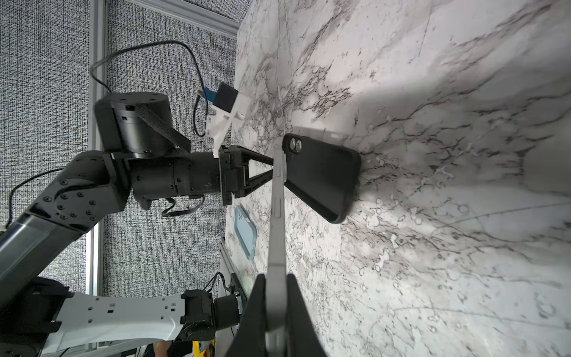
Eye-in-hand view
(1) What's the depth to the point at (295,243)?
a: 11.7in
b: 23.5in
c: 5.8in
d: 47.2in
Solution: a
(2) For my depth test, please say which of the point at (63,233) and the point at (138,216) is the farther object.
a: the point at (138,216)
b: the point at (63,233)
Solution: a
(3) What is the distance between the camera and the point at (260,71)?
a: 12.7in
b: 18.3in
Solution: b
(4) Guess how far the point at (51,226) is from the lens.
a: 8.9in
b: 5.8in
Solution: a
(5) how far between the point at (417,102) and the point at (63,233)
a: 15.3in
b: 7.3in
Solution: a
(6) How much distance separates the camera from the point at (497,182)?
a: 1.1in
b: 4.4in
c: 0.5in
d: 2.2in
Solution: b
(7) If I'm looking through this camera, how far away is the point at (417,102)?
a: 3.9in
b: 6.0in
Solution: b
